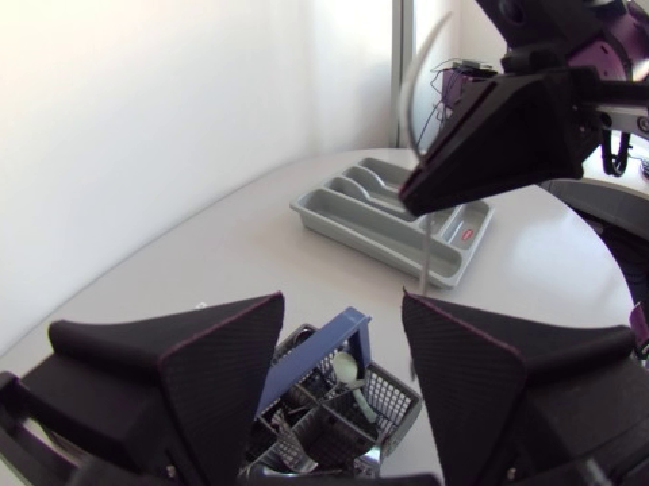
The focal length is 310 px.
**Question:** Is it the basket seen at (329, 397) or the spot at (223, 22) that's farther from the camera?
**Answer:** The spot at (223, 22)

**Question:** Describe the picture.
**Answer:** Dark gripper fingers reach over a basket of utensils with a blue handle, with an empty grey cutlery tray behind it and another gripper holding a thin pale object at the upper right.

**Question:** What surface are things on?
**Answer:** A smooth, pale tabletop

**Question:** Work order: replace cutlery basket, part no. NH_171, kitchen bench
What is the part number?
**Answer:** NH_171

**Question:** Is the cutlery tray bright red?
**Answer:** No, the cutlery tray is grey.

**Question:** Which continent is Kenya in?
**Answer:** Kenya is in Africa.

